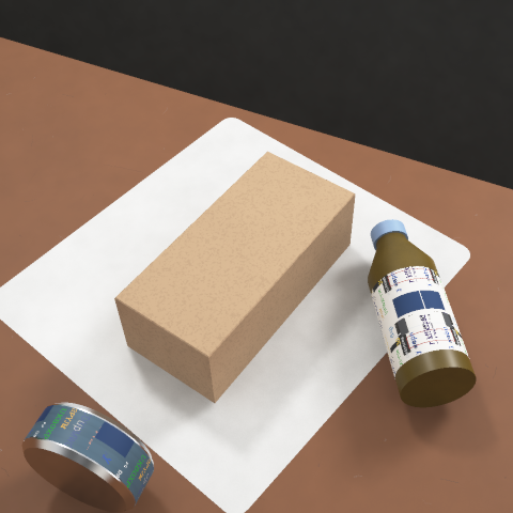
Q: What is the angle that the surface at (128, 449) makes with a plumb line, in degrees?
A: 40
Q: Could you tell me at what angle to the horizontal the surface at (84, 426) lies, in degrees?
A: 6
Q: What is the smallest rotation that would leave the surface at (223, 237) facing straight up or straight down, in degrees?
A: 0
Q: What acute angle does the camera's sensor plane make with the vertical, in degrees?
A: 50
